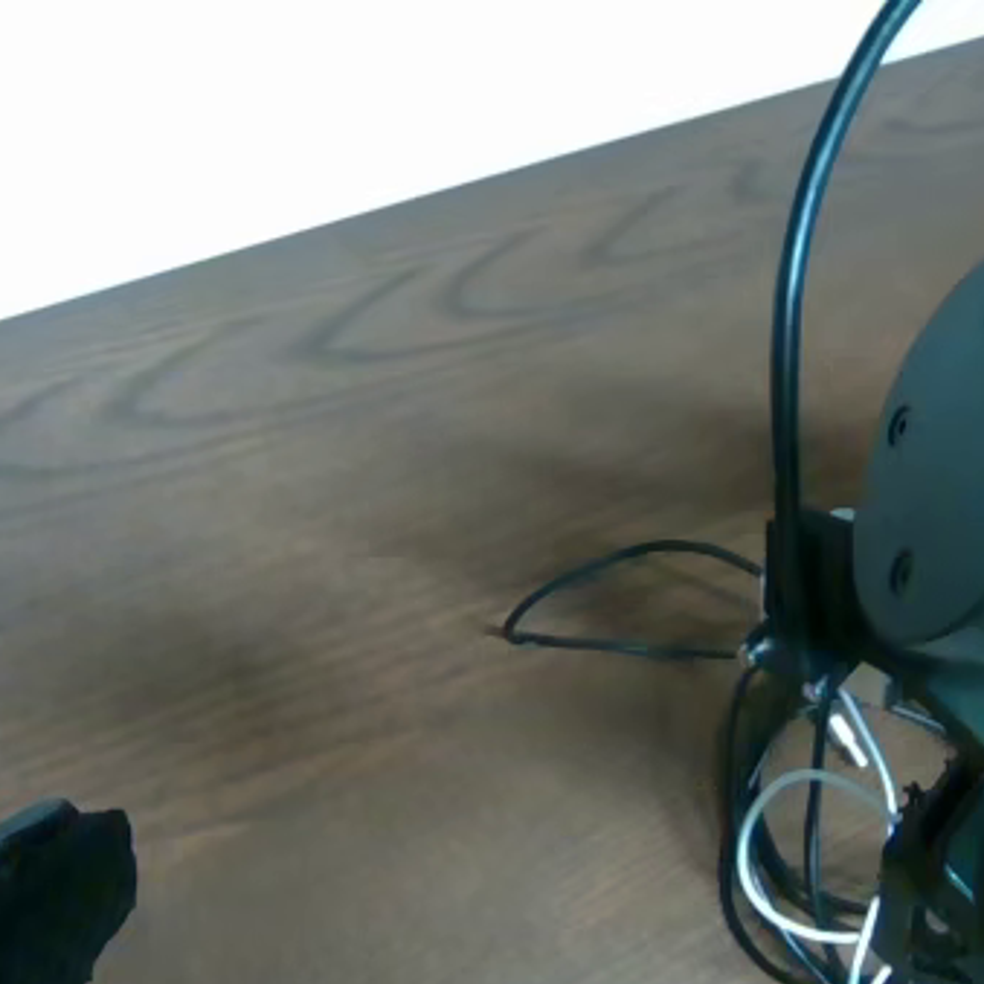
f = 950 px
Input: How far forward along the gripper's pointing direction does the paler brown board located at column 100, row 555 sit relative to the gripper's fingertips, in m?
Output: 0.35
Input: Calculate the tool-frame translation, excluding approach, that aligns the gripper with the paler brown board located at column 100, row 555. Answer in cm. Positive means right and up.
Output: [-23, -15]
